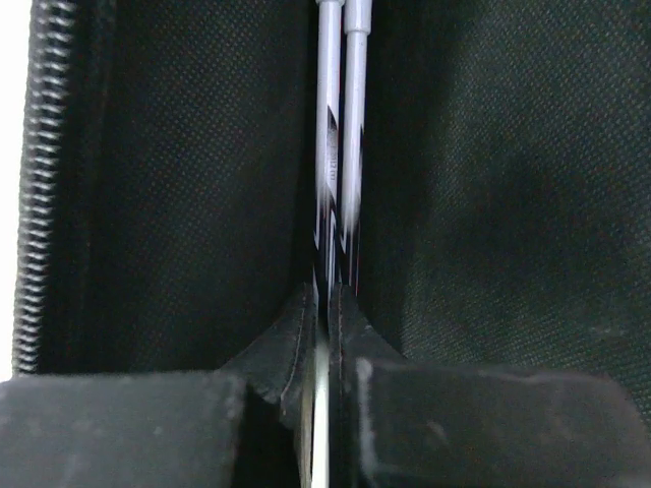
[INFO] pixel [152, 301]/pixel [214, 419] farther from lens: Pixel [152, 301].
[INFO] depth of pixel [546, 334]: 5in.
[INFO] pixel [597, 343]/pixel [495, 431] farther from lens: Pixel [597, 343].
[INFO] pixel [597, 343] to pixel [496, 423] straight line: 5in.
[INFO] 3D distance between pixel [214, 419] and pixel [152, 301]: 3in.
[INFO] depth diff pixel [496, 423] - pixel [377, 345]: -2in.
